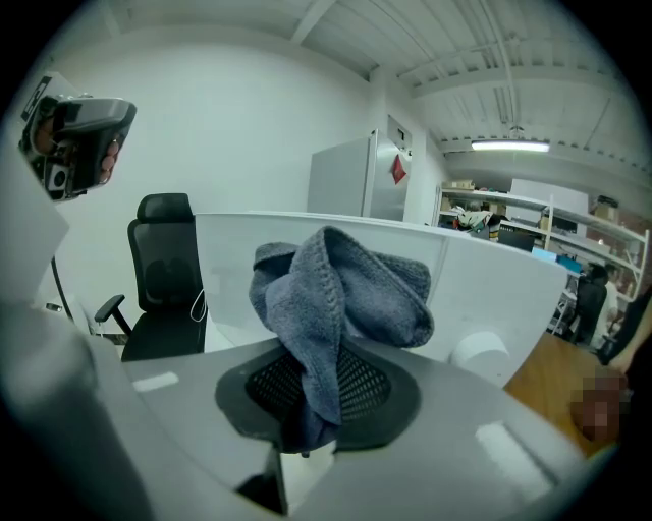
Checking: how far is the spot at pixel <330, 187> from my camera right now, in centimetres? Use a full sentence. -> The spot at pixel <330, 187> sits 93.3 cm from the camera.
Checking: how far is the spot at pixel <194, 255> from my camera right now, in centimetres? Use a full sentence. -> The spot at pixel <194, 255> sits 78.3 cm from the camera.
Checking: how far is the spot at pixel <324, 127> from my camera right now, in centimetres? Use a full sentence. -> The spot at pixel <324, 127> sits 109.5 cm from the camera.
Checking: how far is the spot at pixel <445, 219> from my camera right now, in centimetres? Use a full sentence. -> The spot at pixel <445, 219> sits 266.7 cm from the camera.
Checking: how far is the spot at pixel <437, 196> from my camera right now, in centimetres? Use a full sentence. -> The spot at pixel <437, 196> sits 242.6 cm from the camera.
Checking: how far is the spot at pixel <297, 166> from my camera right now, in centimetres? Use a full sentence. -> The spot at pixel <297, 166> sits 109.8 cm from the camera.
